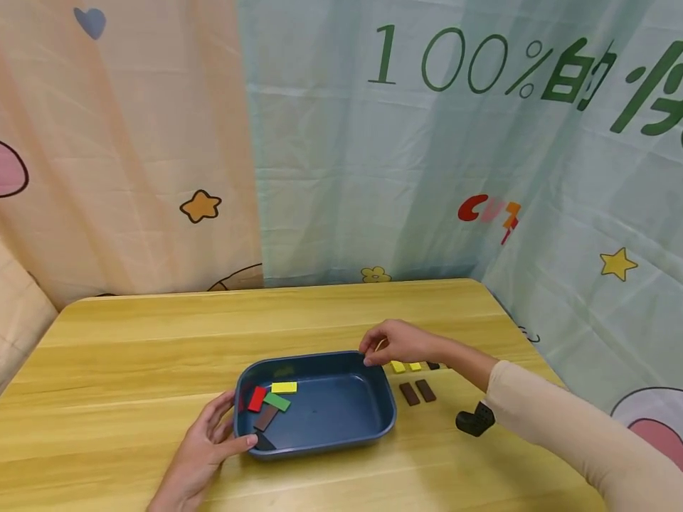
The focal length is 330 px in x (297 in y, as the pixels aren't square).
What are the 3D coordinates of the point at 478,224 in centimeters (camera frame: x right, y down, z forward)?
(36.4, -9.3, 87.7)

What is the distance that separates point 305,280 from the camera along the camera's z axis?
892 millimetres

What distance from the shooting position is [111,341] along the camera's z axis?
65.0cm

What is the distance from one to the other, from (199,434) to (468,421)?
357 mm

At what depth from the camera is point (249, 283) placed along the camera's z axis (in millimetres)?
875

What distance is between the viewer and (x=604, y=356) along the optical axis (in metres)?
0.580

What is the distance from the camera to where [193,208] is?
2.255ft

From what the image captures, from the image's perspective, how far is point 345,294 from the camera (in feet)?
2.694

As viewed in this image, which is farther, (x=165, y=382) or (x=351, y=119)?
(x=351, y=119)

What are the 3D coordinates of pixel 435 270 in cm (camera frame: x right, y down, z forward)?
(26.8, 4.6, 94.9)

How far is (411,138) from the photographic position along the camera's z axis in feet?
2.191

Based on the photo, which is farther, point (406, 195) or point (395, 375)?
point (406, 195)

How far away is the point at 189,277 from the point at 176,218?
0.579 feet

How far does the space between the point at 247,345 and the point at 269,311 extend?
10.3 centimetres

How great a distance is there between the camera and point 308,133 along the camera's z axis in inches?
25.10

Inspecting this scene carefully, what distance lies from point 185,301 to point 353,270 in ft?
1.377

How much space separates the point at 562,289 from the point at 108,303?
97.5cm

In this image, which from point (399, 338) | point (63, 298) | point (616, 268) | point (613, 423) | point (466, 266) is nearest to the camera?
point (613, 423)

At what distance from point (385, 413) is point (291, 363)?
0.617 ft

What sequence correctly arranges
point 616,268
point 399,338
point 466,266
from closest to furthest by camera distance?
point 399,338, point 616,268, point 466,266

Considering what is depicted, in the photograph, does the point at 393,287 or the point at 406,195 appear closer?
the point at 406,195

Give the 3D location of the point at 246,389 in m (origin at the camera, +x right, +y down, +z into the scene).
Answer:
(-0.161, 0.250, 0.557)

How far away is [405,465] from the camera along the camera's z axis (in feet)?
1.607
